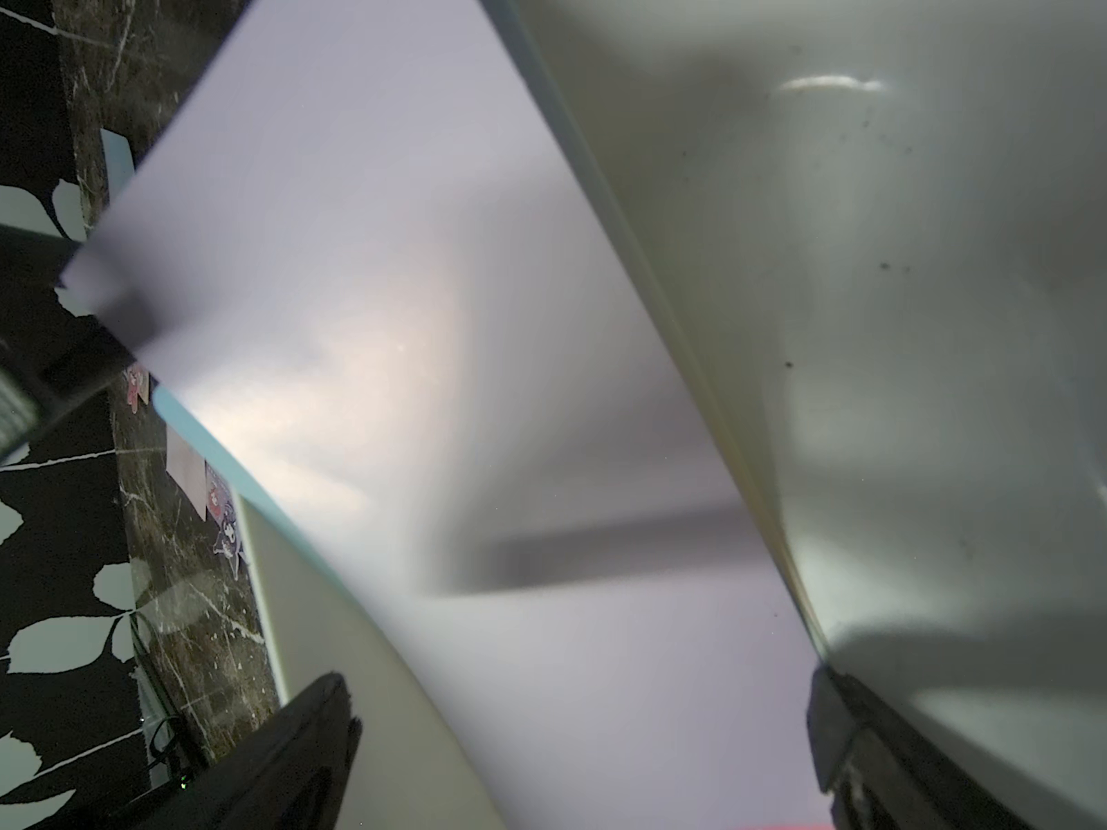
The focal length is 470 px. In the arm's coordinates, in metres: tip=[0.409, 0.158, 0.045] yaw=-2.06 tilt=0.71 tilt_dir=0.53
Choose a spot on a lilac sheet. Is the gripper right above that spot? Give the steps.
Lilac sheet: pixel (498, 360)
Going straight down, the gripper lands at: (629, 648)
Gap right in the picture ≈ -0.013 m
Gap up in the picture ≈ 0.062 m
Picture right, in the arm's axes = (cos(yaw), sin(yaw)) = (cos(-2.06), sin(-2.06)) = (-0.470, -0.883)
Picture up, in the arm's axes = (-sin(yaw), cos(yaw)) = (0.883, -0.470)
Move = gap right × picture right + gap up × picture up = -0.013 × (-0.470, -0.883) + 0.062 × (0.883, -0.470) = (0.061, -0.018) m
Target = tip + move = (0.409, 0.158) + (0.061, -0.018) = (0.470, 0.140) m
Length of the move = √(0.061² + (-0.018)²) = 0.064 m
Lined up (within 0.02 m)? 0.064 ≥ 0.02, so no
